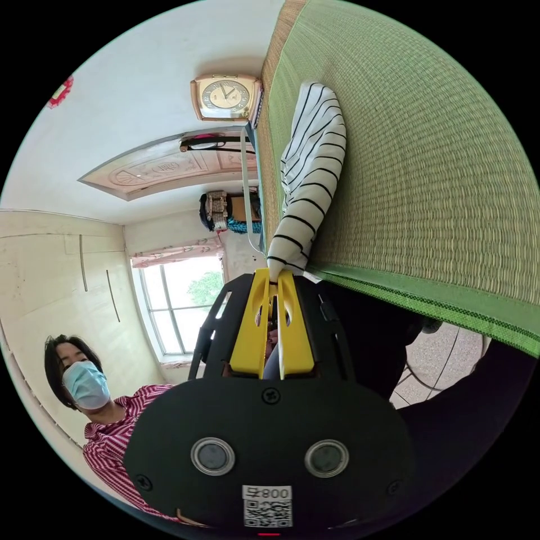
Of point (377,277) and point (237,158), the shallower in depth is point (377,277).
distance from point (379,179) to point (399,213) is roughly 4.2 cm
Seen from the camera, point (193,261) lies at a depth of 252.0 cm.
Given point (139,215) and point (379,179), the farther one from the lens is point (139,215).
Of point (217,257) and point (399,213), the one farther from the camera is point (217,257).
